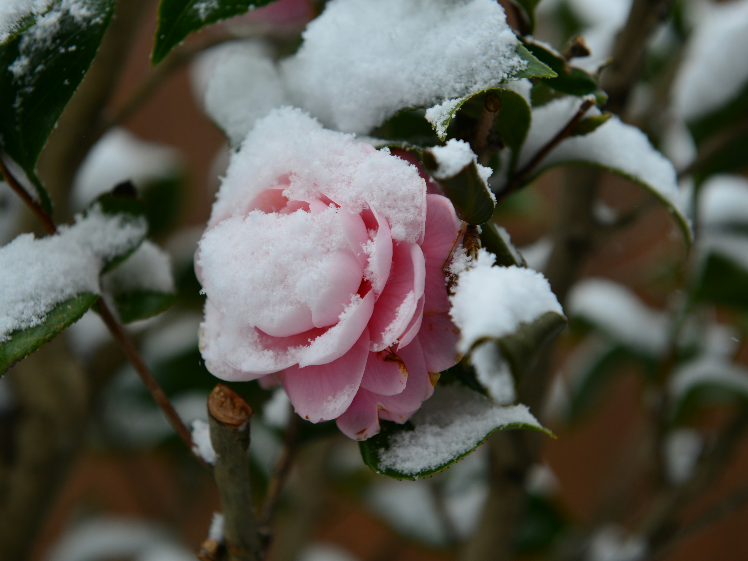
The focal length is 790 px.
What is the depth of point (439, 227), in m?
0.183
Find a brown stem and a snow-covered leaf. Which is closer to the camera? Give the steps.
Brown stem: at (112, 323), depth ~ 22.0 cm
Snow-covered leaf: at (440, 433), depth ~ 19.8 cm
Compare the depths: 19.8 < 22.0
Answer: snow-covered leaf
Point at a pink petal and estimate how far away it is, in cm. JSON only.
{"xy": [438, 249], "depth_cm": 18.3}
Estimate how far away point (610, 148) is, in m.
0.232
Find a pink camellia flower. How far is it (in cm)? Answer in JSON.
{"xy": [329, 275], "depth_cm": 18.0}
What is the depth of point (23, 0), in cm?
19.8
